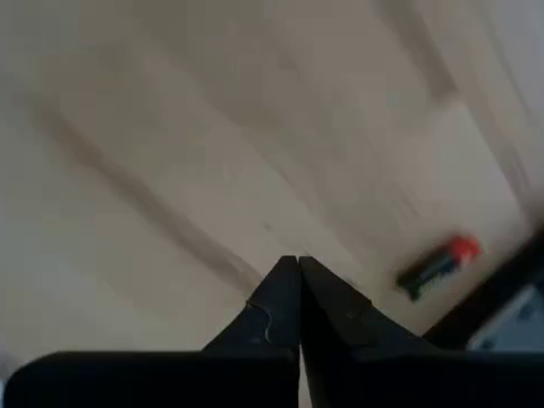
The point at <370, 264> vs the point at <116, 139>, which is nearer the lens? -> the point at <116, 139>
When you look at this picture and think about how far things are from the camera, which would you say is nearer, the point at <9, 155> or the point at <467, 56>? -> the point at <9, 155>
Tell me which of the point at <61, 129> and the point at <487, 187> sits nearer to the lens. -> the point at <61, 129>
